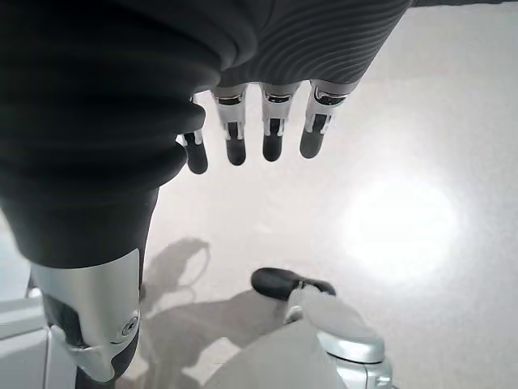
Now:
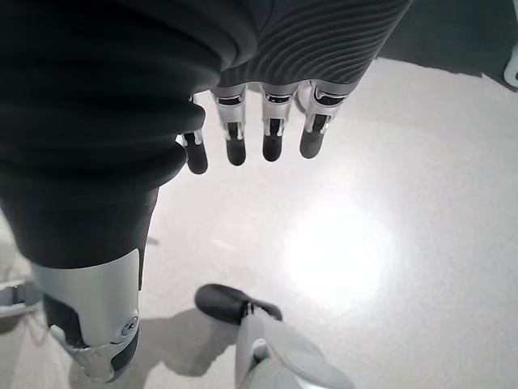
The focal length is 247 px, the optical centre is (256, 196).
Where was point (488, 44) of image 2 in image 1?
out of view
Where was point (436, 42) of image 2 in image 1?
out of view
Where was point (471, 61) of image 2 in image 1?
out of view
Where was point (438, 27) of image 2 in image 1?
out of view
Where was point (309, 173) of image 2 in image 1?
[342, 146]
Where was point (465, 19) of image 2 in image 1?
out of view
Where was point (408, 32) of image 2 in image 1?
out of view
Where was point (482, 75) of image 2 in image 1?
out of view
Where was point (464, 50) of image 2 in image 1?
out of view
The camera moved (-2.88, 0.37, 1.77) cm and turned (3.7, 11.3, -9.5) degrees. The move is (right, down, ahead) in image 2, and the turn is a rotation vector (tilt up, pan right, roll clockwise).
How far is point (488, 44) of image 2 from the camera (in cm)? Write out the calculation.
Match in image 1: out of view, so can't triangulate
Estimated depth ≈ 61.1 cm
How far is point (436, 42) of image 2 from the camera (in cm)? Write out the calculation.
Match in image 1: out of view, so can't triangulate
Estimated depth ≈ 61.7 cm
